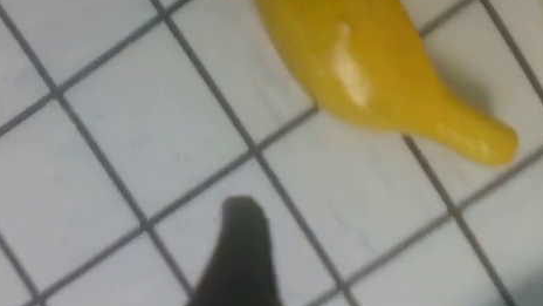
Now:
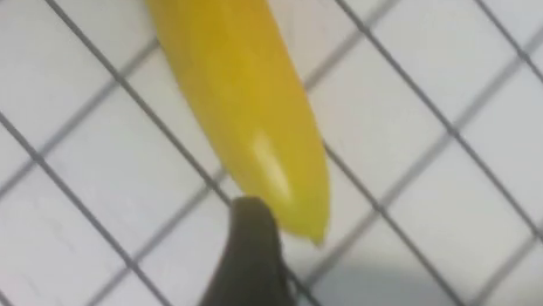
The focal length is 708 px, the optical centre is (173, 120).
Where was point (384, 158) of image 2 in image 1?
out of view
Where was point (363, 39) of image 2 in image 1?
out of view
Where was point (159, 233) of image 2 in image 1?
[489, 189]
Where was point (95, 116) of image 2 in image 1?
[439, 42]
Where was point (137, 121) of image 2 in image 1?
[487, 54]
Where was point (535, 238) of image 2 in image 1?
out of view
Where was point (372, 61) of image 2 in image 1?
out of view
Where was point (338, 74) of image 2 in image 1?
out of view
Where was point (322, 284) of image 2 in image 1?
out of view
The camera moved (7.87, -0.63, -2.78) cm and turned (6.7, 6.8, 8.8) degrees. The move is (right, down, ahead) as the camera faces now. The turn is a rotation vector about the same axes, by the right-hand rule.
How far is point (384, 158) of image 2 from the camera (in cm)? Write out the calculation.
In image 1: out of view, so can't triangulate
Estimated depth ≈ 26.5 cm
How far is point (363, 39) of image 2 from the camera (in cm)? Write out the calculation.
In image 1: out of view, so can't triangulate
Estimated depth ≈ 26.5 cm
